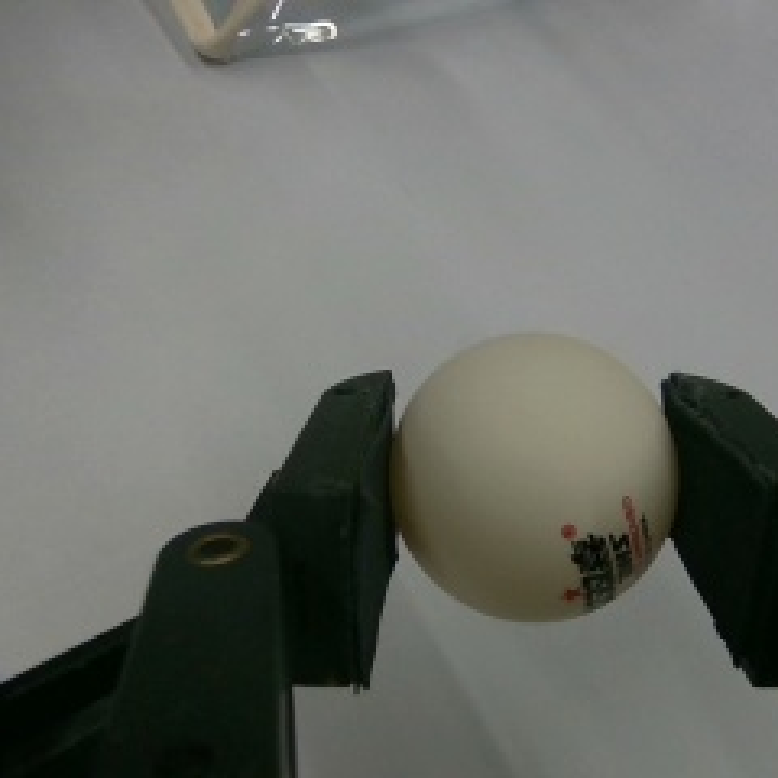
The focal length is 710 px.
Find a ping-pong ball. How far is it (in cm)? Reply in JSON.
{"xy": [533, 445], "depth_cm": 7.1}
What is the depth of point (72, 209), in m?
0.189
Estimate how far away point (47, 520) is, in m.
0.149
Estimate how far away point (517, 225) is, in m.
0.216
